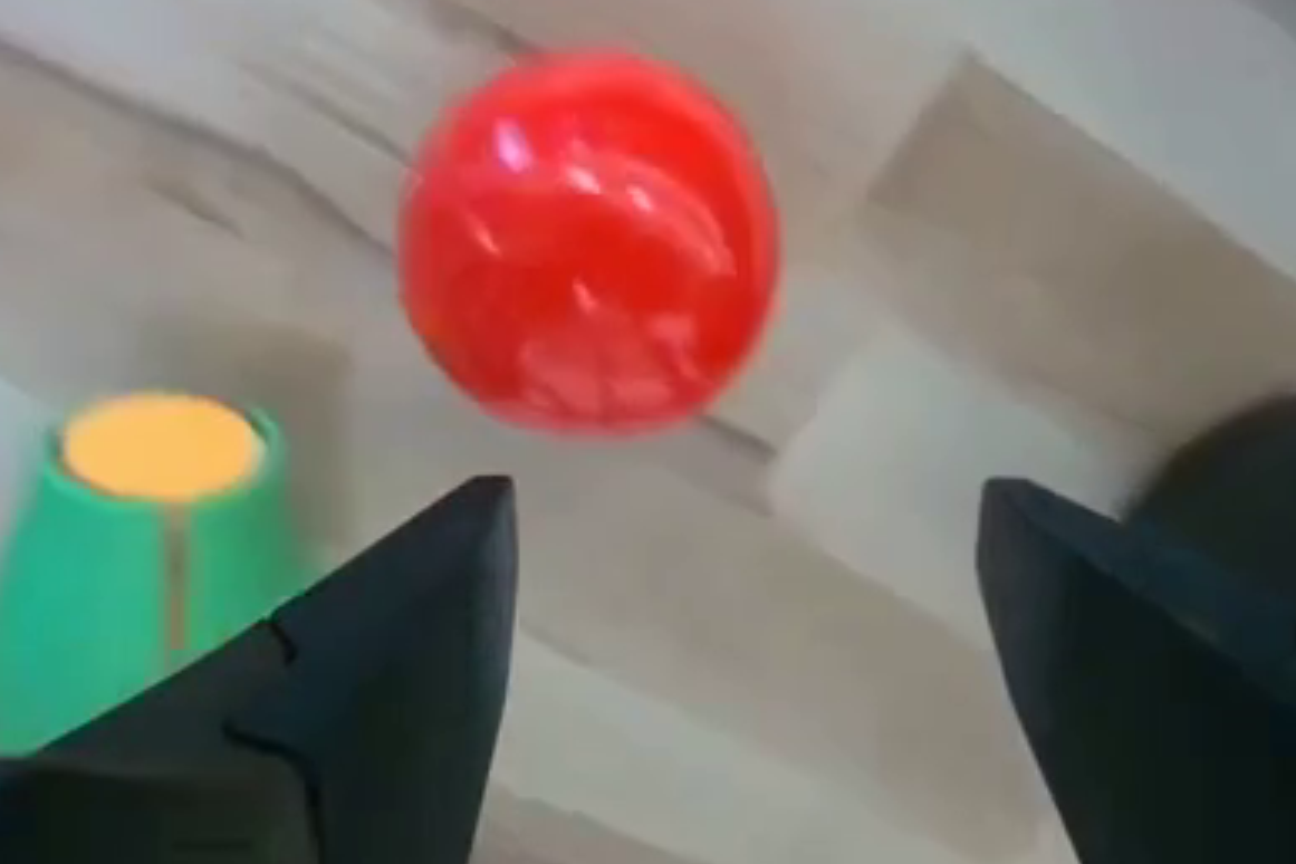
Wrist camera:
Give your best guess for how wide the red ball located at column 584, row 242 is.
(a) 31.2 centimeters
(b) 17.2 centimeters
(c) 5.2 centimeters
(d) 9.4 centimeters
(c) 5.2 centimeters
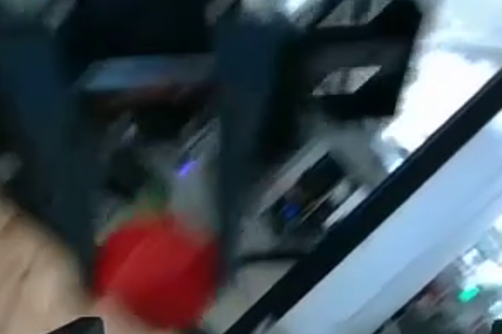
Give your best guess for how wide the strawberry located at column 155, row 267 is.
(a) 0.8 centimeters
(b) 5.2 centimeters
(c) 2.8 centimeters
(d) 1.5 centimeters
(c) 2.8 centimeters
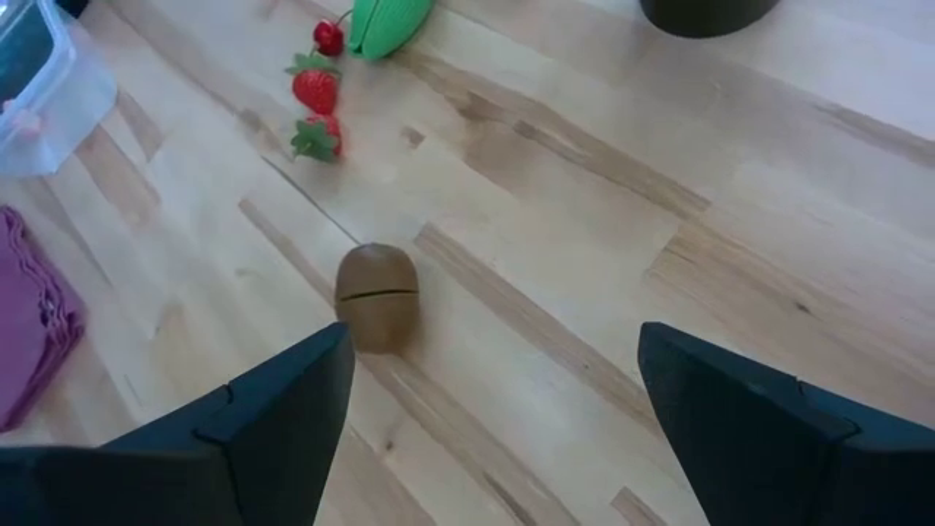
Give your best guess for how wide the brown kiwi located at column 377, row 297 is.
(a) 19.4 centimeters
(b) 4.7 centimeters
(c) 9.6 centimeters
(b) 4.7 centimeters
